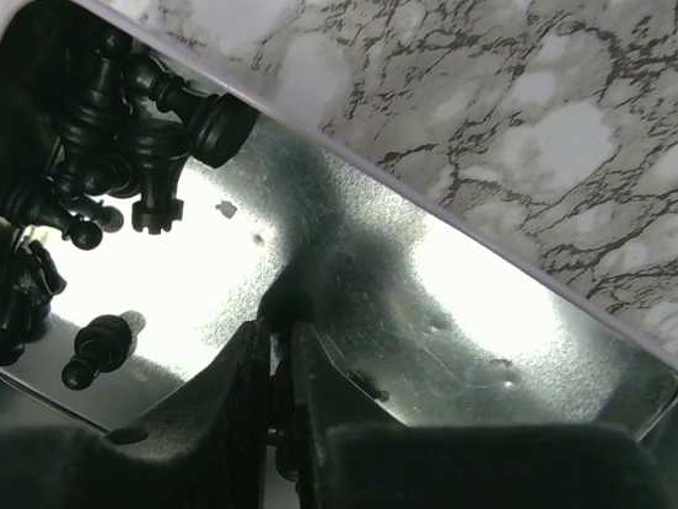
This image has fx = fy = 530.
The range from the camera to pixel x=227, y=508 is 0.075 m.
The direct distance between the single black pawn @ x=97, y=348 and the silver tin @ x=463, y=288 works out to 0.105 m.
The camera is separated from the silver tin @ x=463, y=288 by 0.154 m.
